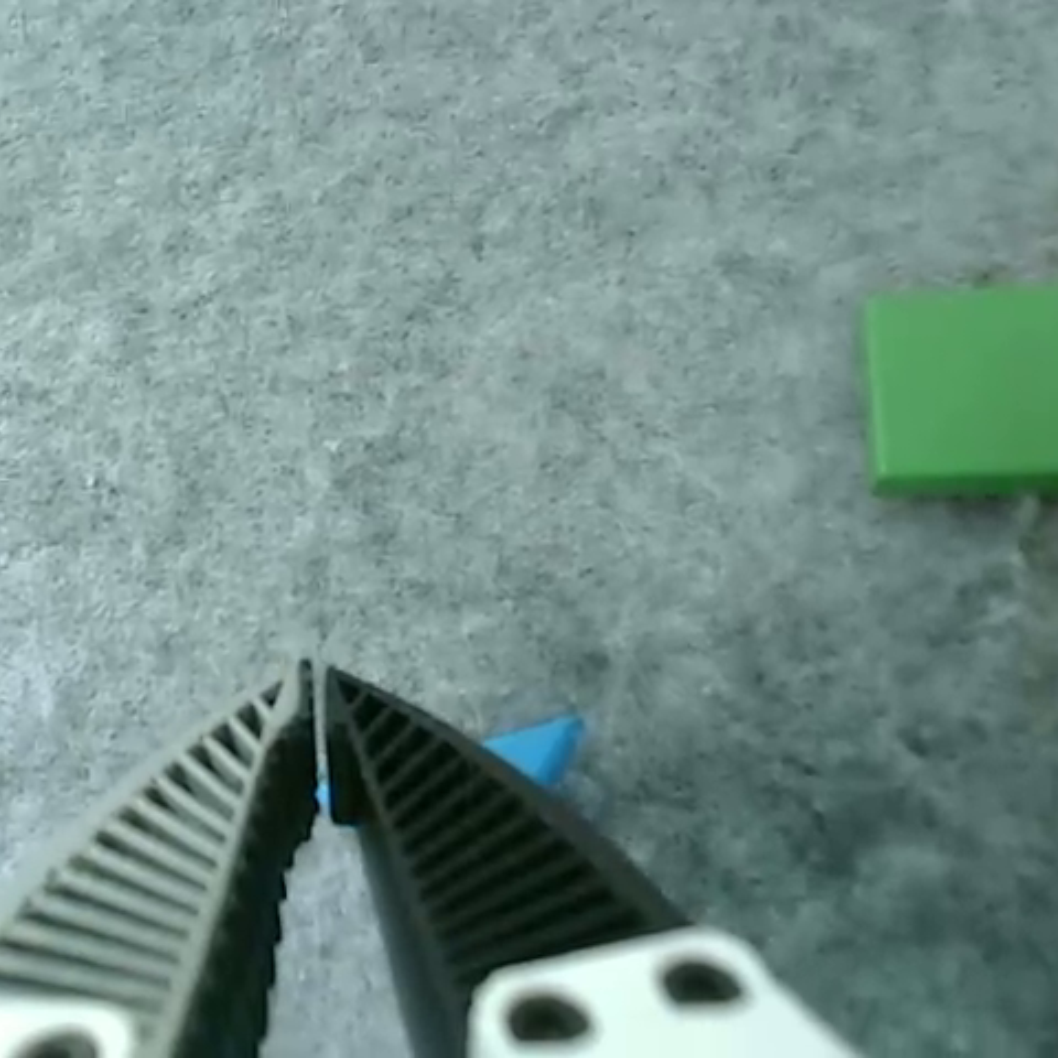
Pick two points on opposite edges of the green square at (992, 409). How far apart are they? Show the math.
Physical size ≈ 3.5 cm
Endpoints: (987, 290), (996, 493)
Size in the image = sqrt((996 - 987)^2 + (493 - 290)^2) = 203 px
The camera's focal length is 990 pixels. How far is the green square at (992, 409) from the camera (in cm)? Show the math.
Depth = focal length * physical size / size in the image = 990 * 3.5 / 203 = 17.1 cm
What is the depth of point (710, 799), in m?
0.161
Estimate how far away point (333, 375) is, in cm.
20.8
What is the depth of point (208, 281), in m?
0.224
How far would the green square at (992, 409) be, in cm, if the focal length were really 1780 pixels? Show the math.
Depth = focal length * physical size / size in the image = 1780 * 3.5 / 203 = 30.7 cm
